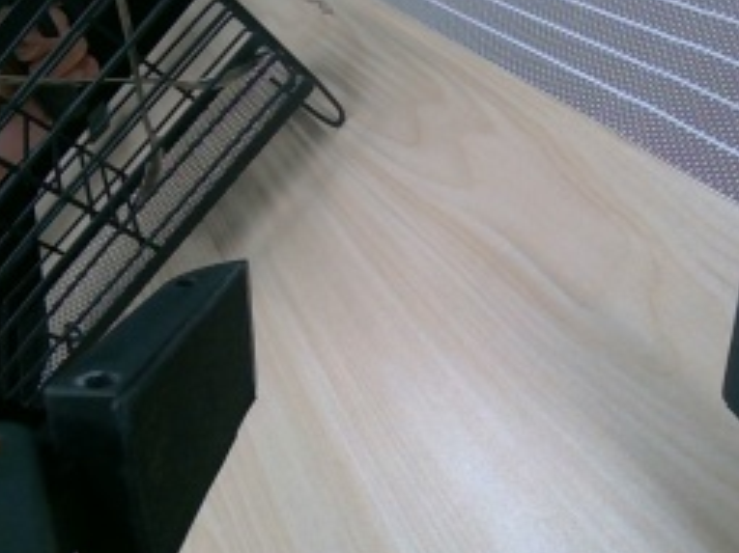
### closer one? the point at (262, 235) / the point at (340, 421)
the point at (340, 421)

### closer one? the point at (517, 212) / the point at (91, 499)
the point at (91, 499)

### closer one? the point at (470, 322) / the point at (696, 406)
the point at (696, 406)

